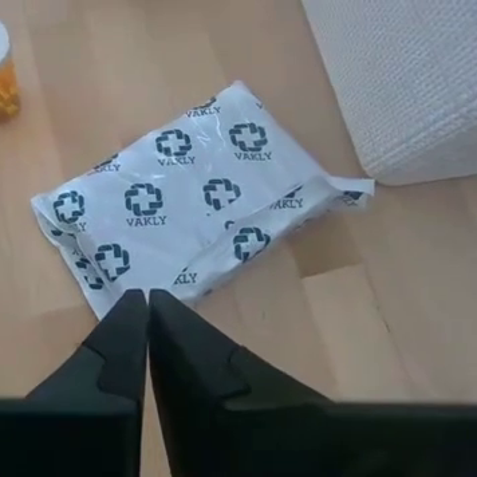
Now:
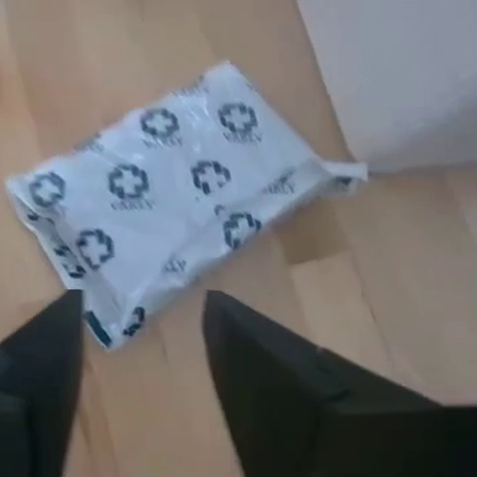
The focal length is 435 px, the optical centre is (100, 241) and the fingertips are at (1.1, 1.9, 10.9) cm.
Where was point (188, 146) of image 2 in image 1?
[200, 165]
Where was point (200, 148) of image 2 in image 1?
[211, 167]
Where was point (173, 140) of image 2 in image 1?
[186, 159]
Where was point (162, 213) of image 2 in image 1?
[175, 228]
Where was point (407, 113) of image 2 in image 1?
[412, 129]
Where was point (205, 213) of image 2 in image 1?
[216, 228]
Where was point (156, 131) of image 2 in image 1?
[170, 151]
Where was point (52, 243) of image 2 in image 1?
[74, 256]
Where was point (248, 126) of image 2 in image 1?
[258, 145]
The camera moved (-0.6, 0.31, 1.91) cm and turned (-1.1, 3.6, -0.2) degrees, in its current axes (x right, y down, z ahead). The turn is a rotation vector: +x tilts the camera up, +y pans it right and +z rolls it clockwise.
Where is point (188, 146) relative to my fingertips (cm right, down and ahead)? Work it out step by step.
Same point in image 1: (200, 165)
Lens distortion: small
Without the rotation = (200, 165) rotated by (1.1, -3.6, 0.2) degrees = (172, 158)
Shift in x = 172 - 188 = -16 px
Pixels from centre = 172 - 100 = 72 px
Depth = (focal length * move right - pixels from centre * move ahead) / shift = (435 * (-0.6) - 72 * 1.91) / (-16) = (-261 - 137.52) / (-16) = -398.52 / (-16) = 24.9 cm
Right of the camera = (x - centre x) * depth / focal length = (188 - 100) * 24.9 / 435 = 5.0 cm
Down from the camera = (y - centre y) * depth / focal length = (146 - 241) * 24.9 / 435 = -5.4 cm
Offset = (right, down, depth) - fingertips = (5.0, -5.4, 24.9) - (1.1, 1.9, 10.9) = (3.9, -7.3, 14.0) cm
If I closed now, would that point be between the fingertips? no
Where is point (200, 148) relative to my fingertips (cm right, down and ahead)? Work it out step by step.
Same point in image 1: (211, 167)
Lens distortion: small
Without the rotation = (211, 167) rotated by (1.1, -3.6, 0.2) degrees = (183, 160)
Shift in x = 183 - 200 = -17 px
Pixels from centre = 183 - 100 = 83 px
Depth = (focal length * move right - pixels from centre * move ahead) / shift = (435 * (-0.6) - 83 * 1.91) / (-17) = (-261 - 158.53) / (-17) = -419.53 / (-17) = 24.7 cm
Right of the camera = (x - centre x) * depth / focal length = (200 - 100) * 24.7 / 435 = 5.7 cm
Down from the camera = (y - centre y) * depth / focal length = (148 - 241) * 24.7 / 435 = -5.3 cm
Offset = (right, down, depth) - fingertips = (5.7, -5.3, 24.7) - (1.1, 1.9, 10.9) = (4.6, -7.2, 13.8) cm
If I closed now, would that point be between the fingertips? no
